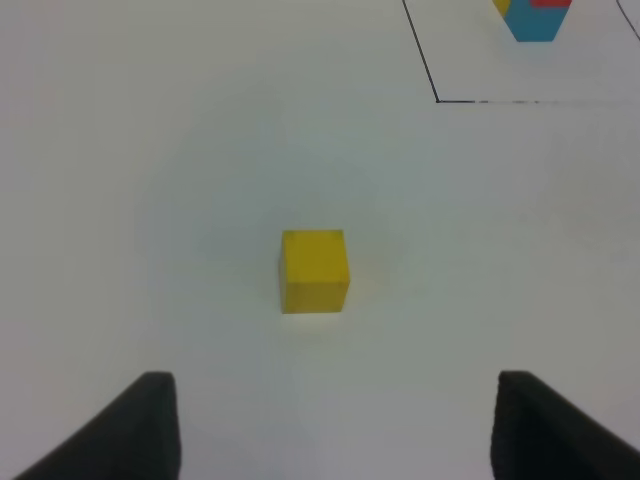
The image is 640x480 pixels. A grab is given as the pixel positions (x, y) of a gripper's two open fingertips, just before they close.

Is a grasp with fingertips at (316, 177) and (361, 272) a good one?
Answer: No

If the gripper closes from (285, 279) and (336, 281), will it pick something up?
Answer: No

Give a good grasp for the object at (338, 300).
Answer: [[263, 280], [357, 280]]

